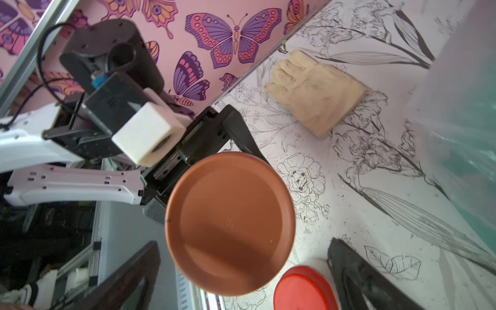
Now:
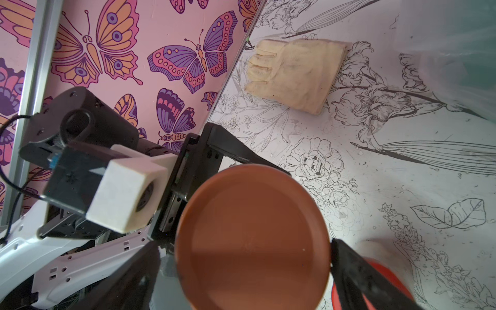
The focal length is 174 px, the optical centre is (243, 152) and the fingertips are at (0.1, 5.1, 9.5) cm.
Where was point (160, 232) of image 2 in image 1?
[153, 178]
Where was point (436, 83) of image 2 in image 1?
[424, 155]
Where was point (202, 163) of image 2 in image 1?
[211, 137]
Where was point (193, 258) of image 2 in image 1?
[182, 212]
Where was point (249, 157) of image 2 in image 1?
[253, 149]
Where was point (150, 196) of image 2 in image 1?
[162, 145]
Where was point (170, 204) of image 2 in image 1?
[170, 159]
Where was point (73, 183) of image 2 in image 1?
[111, 106]
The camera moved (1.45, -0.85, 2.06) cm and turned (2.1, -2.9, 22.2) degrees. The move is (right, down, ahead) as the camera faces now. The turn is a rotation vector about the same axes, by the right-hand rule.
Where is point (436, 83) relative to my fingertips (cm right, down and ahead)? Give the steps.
In image 1: (424, 155)
Lens distortion: small
Without the rotation = (424, 155) rotated by (-2.1, 2.9, -22.2) degrees = (430, 88)
Disparity in x = 430 − 436 = -6 px, too small to triangulate
Estimated depth ≈ 16.6 cm
Right of the camera ≈ 18.5 cm
Down from the camera ≈ -6.1 cm
From the fingertips = (right, down, depth) − fingertips = (18.5, -6.1, 16.6) − (0.1, 5.1, 9.5) = (18.4, -11.2, 7.1) cm
Between the fingers? no
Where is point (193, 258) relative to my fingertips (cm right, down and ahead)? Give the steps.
In image 1: (182, 212)
Lens distortion: small, but non-square pixels can throw off triangulation
Estimated depth ≈ 9.0 cm
Right of the camera ≈ -2.6 cm
Down from the camera ≈ 5.1 cm
From the fingertips = (right, down, depth) − fingertips = (-2.6, 5.1, 9.0) − (0.1, 5.1, 9.5) = (-2.7, 0.0, -0.5) cm
Between the fingers? maybe
